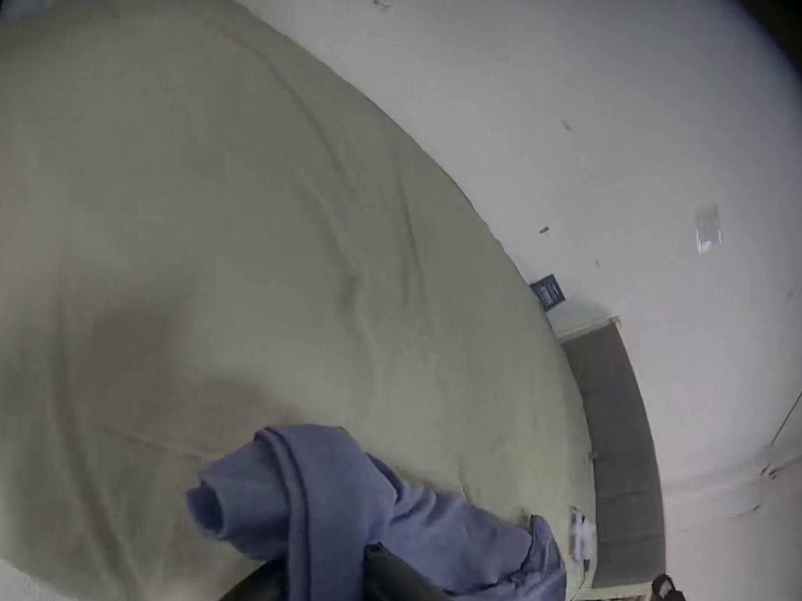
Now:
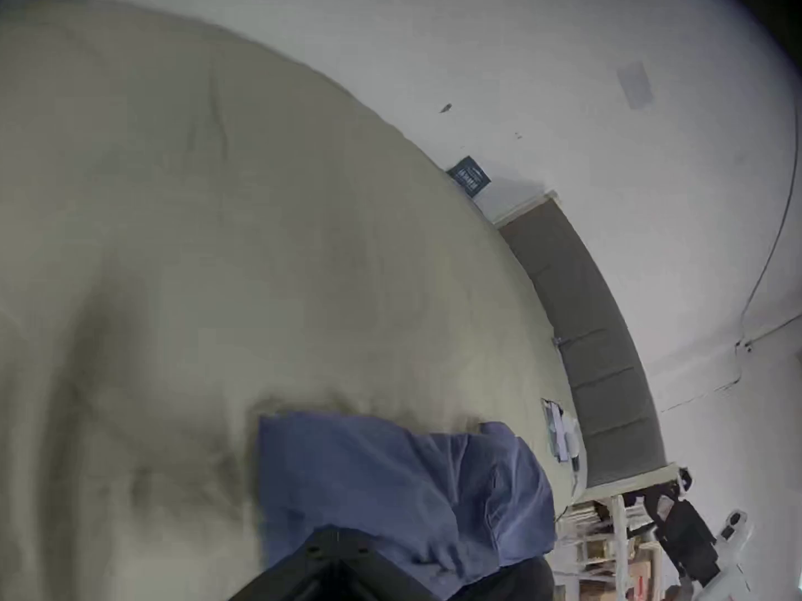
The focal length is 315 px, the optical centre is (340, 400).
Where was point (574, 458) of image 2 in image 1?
[586, 560]
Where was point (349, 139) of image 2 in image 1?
[472, 267]
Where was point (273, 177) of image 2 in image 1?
[438, 316]
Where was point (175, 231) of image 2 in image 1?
[398, 358]
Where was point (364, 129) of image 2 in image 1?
[479, 251]
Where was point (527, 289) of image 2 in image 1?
[577, 406]
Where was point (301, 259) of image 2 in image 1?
[451, 387]
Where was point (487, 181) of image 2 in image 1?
[562, 299]
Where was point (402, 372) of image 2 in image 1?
[489, 470]
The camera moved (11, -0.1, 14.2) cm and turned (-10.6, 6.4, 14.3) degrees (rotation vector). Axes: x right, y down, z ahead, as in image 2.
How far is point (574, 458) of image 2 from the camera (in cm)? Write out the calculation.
Match in image 1: (586, 560)
Lens distortion: too large to triangulate
Estimated depth ≈ 74.0 cm
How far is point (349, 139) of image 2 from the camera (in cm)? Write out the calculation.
Match in image 1: (472, 267)
Lens distortion: too large to triangulate
Estimated depth ≈ 41.9 cm
